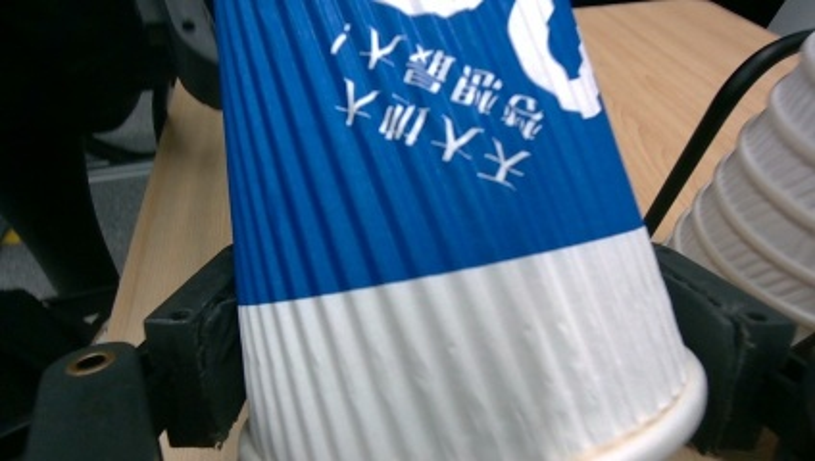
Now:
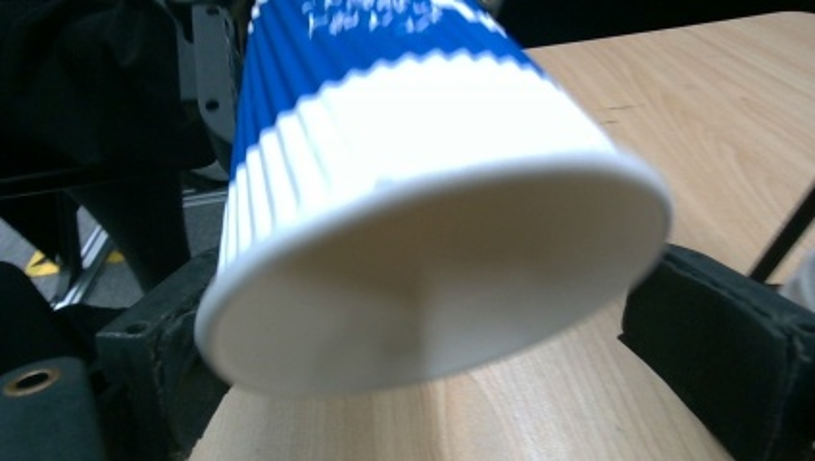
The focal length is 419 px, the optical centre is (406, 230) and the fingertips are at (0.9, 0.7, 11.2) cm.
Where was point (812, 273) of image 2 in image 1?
[683, 230]
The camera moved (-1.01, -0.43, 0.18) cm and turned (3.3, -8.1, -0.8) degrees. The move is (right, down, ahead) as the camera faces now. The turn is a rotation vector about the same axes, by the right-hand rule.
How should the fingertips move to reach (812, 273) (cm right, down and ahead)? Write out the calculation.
Match in image 1: (683, 230)
Lens distortion: small
Corrected for the turn = (683, 230) rotated by (-3.3, 8.1, 0.8) degrees = (778, 260)
Parallax in x = 778 − 812 = -34 px
Pixels from centre = 778 − 406 = 372 px
Depth = (focal length × move right − pixels from centre × move ahead) / parallax = (419 × (-1.01) − 372 × 0.18) / (-34) = (-423.19 − 66.96) / (-34) = -490.15 / (-34) = 14.4 cm
Right of the camera = (x − centre x) × depth / focal length = (812 − 406) × 14.4 / 419 = 14.0 cm
Down from the camera = (y − centre y) × depth / focal length = (273 − 230) × 14.4 / 419 = 1.5 cm
Offset = (right, down, depth) − fingertips = (14.0, 1.5, 14.4) − (0.9, 0.7, 11.2) = (13.1, 0.8, 3.2) cm
Would the fingertips close on that exact spot? no
